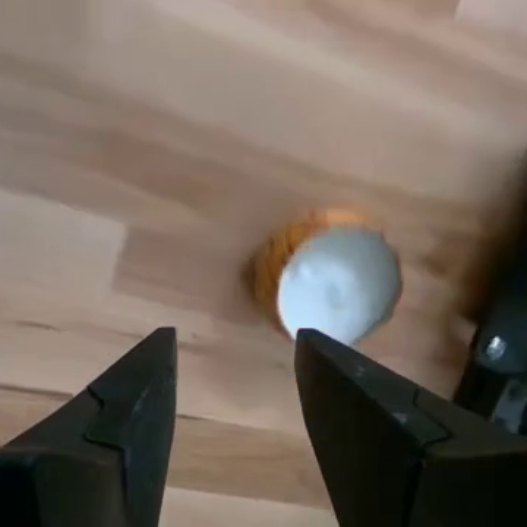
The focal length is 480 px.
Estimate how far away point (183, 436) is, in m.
0.257
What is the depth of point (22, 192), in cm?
21.0
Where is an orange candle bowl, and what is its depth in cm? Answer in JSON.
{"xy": [330, 278], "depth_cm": 20.8}
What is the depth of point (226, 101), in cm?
21.4
